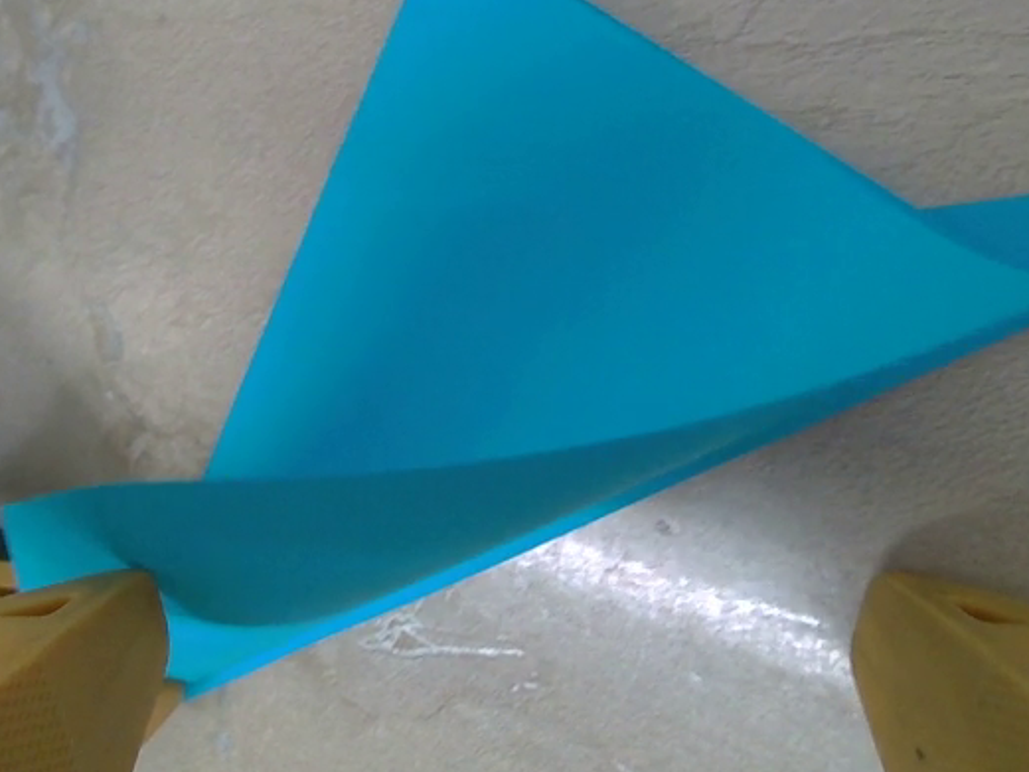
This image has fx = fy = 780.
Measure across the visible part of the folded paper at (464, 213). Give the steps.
Actual size ≈ 7.4 cm
Opposite edges: (387, 39), (599, 517)
Size in the image = √((599 - 387)² + (517 - 39)²) = 523 px
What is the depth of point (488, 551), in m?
0.116
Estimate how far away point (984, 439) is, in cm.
8.4
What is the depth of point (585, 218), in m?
0.098
